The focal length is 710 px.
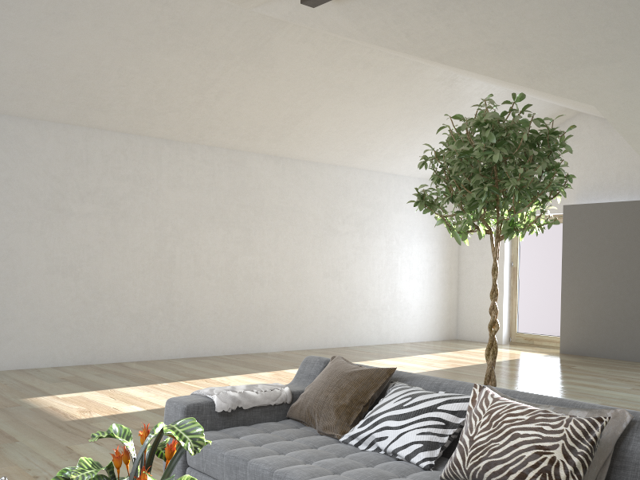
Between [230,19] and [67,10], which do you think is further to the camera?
[230,19]

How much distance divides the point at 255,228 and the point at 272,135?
1.30m

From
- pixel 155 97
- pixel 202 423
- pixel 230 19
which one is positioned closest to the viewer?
pixel 202 423

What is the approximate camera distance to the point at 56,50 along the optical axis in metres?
7.02

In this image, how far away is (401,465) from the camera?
268cm

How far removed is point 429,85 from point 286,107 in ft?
6.08

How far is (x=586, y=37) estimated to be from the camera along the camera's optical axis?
5.77m

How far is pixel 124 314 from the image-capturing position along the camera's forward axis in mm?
8614

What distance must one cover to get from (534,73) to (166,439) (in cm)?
561

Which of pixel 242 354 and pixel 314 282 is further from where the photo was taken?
pixel 314 282

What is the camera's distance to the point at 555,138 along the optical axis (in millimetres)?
3347

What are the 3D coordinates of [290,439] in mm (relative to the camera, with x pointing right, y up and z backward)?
(-132, -893, -3139)

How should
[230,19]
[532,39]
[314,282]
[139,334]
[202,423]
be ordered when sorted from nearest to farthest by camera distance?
[202,423] → [532,39] → [230,19] → [139,334] → [314,282]

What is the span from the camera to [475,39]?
6.28 metres

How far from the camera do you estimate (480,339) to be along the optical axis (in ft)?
39.6

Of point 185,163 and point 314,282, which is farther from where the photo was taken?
point 314,282

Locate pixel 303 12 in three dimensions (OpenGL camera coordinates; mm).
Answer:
(-154, 2137, -6763)

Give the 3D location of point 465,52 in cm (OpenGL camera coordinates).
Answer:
(133, 172, -651)

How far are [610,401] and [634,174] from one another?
4.74m

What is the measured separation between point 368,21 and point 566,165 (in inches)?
152

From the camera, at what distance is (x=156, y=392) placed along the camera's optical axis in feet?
21.5

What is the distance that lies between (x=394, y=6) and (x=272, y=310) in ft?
16.4

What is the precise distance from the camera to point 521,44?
613cm
